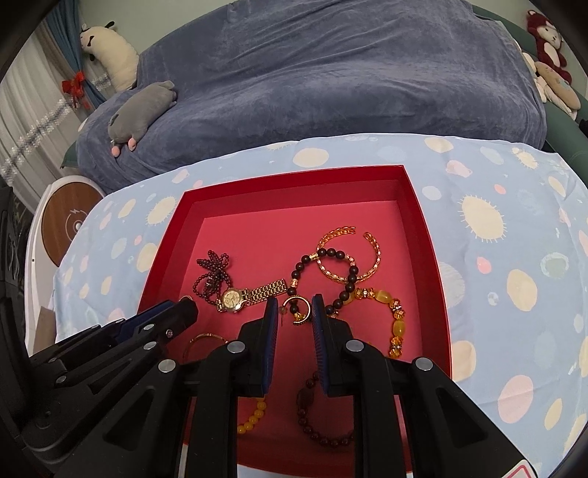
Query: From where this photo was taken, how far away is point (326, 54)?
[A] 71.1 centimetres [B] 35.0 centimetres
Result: [A] 71.1 centimetres
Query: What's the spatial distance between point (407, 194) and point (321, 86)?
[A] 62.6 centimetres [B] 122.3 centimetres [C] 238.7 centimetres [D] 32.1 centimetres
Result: [A] 62.6 centimetres
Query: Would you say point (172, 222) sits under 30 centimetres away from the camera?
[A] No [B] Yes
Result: [B] Yes
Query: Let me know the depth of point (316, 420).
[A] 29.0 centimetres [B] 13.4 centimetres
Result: [B] 13.4 centimetres
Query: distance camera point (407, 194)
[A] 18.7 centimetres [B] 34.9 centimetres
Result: [A] 18.7 centimetres
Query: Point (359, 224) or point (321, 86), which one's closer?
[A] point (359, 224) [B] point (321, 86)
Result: [A] point (359, 224)
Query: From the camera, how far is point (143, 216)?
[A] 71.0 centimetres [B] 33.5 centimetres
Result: [B] 33.5 centimetres
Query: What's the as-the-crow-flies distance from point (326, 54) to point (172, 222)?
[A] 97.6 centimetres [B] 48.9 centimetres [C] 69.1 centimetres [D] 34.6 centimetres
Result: [A] 97.6 centimetres
